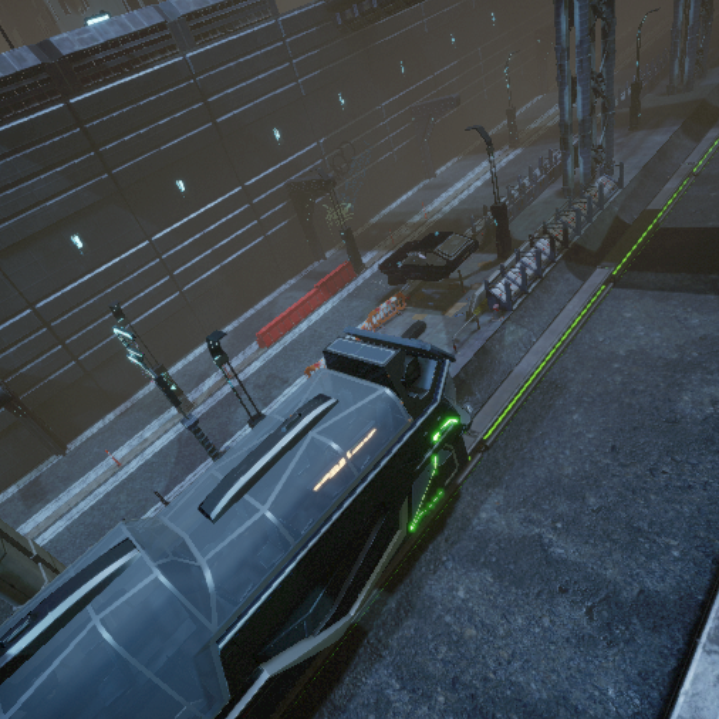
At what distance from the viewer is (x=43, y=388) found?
765 inches

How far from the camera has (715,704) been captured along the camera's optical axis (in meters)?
7.65

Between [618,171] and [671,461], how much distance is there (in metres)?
18.6

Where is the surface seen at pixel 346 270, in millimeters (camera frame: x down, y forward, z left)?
(-4696, 24708, 814)

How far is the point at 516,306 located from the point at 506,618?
37.7 feet

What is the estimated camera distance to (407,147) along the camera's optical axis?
33111 millimetres

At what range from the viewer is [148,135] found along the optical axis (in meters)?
20.9

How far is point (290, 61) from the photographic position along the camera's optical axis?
25.6 metres

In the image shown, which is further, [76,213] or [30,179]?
[76,213]

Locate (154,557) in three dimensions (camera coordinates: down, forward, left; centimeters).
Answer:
(405, 880, 421)

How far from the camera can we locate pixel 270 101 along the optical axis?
81.9ft

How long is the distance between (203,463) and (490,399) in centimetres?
1040

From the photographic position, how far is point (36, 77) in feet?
59.0

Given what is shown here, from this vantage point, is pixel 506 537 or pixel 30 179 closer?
pixel 506 537

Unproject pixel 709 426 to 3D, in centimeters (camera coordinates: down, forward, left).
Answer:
(186, 1273, -935)

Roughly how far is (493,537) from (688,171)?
2161cm

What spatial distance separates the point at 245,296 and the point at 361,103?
47.8ft

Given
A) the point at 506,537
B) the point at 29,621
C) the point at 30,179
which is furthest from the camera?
the point at 30,179

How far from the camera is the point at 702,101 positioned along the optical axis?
2935cm

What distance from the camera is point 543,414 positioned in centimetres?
1482

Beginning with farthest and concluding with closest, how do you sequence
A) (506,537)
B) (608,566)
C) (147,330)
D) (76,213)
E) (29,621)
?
(147,330) → (76,213) → (506,537) → (608,566) → (29,621)

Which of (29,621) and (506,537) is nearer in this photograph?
(29,621)

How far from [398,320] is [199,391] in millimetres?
9668
